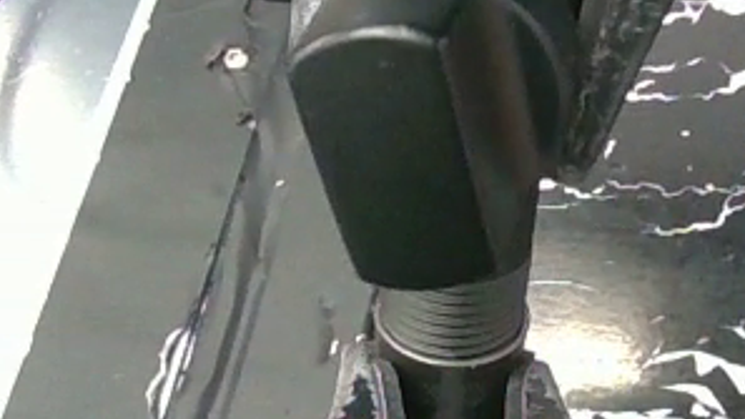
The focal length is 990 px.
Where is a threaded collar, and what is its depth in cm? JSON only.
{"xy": [442, 314], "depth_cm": 12.4}
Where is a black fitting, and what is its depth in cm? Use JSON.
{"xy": [422, 96], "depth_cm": 8.4}
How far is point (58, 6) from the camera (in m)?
0.410
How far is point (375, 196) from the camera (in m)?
0.095
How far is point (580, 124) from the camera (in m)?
0.106
